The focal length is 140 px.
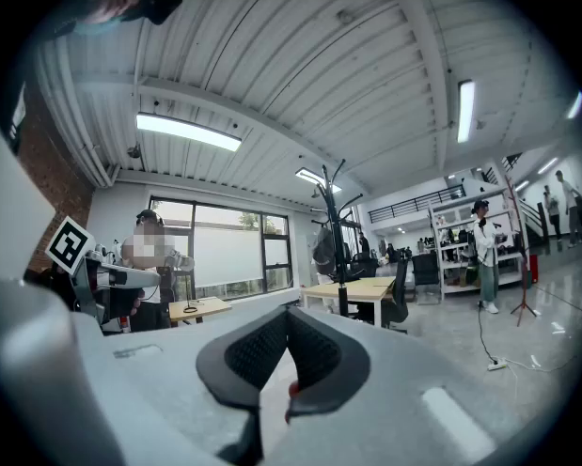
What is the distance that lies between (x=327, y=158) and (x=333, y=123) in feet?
2.143

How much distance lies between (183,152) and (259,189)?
5.825 ft

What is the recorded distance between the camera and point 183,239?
2.476m

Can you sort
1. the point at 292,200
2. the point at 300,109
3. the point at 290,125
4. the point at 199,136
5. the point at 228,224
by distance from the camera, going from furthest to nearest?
the point at 292,200
the point at 228,224
the point at 290,125
the point at 300,109
the point at 199,136

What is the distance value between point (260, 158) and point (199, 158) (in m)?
1.021

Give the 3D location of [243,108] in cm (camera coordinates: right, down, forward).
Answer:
(-52.8, -138.8, 124.3)

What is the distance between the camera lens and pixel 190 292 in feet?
7.503

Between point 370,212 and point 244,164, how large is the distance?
16.246 ft

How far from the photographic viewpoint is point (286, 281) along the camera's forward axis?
13.220 ft

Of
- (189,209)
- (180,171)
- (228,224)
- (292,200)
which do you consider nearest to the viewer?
(180,171)

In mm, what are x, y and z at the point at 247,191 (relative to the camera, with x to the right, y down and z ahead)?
(-1015, -988, 3192)

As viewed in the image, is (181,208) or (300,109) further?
(181,208)

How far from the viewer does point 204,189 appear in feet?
8.380

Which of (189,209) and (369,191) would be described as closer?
(189,209)

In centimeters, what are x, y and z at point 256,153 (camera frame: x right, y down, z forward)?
(-55.7, -128.2, 208.6)

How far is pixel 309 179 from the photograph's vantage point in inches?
94.18

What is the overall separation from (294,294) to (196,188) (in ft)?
11.169

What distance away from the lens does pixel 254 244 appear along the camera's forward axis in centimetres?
353.6

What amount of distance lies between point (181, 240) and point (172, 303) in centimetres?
162.4

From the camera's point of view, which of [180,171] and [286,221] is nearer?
[180,171]

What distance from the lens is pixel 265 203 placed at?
3.527 m

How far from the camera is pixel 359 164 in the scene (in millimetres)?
2528

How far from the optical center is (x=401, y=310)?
1.168 meters
